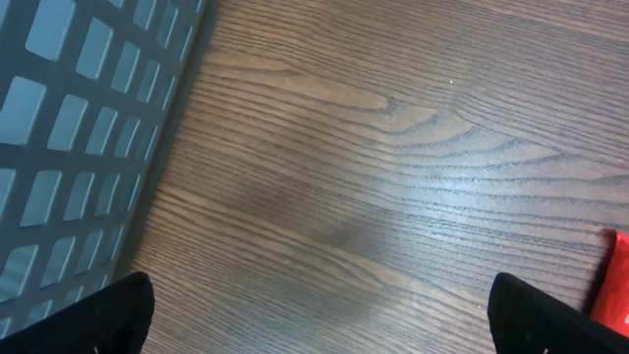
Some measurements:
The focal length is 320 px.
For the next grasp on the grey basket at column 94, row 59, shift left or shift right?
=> From the hand's current position, the grey basket at column 94, row 59 is to the left.
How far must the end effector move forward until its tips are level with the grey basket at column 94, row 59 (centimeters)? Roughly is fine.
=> Measured along the approach axis, the fingertips are short of the grey basket at column 94, row 59 by 9 centimeters.
